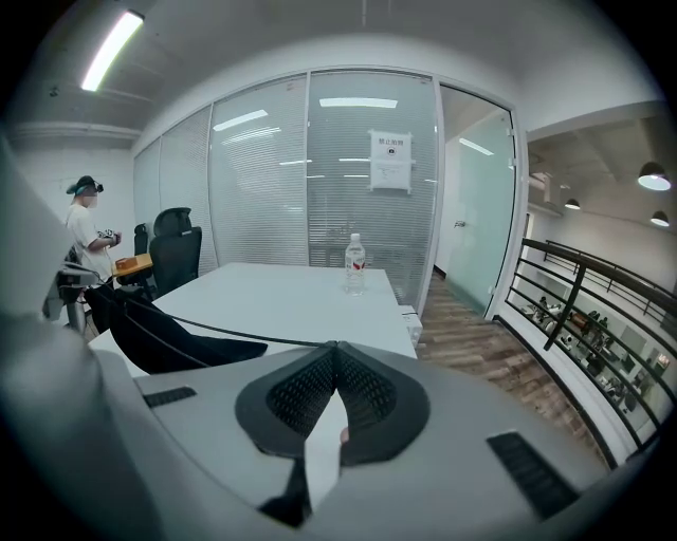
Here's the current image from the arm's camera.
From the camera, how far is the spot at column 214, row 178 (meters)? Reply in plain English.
Looks like 1.24 m.

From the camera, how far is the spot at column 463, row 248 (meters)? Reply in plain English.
Looks like 1.75 m.

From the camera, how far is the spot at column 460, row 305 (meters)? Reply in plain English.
Looks like 1.70 m.

